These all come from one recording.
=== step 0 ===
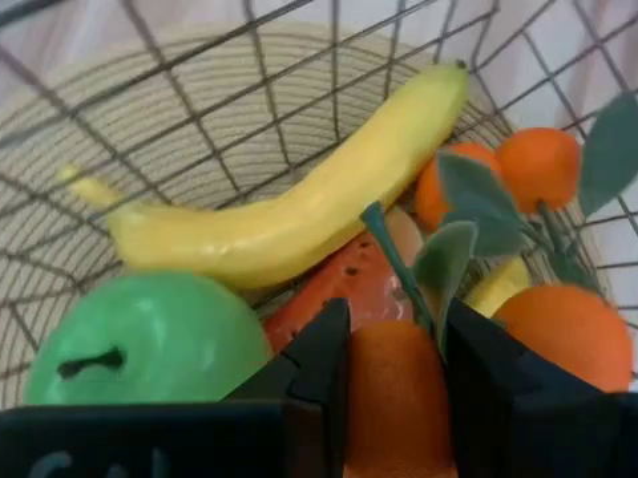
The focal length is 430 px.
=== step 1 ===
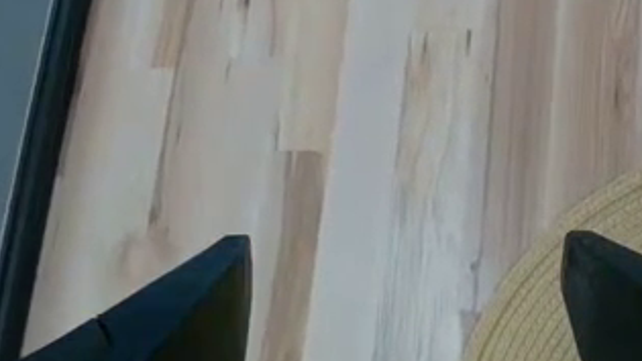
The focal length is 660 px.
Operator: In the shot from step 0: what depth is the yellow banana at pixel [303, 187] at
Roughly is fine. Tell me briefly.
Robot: 18 cm or so.
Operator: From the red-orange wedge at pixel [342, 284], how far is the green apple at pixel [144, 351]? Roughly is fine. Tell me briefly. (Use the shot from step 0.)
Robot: I get 8 cm.
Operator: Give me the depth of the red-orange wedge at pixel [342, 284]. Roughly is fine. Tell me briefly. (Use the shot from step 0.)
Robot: It's about 18 cm away.
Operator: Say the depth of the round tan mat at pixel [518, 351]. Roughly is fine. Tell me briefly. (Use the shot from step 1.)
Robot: Its depth is about 35 cm.
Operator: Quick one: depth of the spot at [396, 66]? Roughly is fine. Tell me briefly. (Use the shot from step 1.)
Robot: Looks like 41 cm.
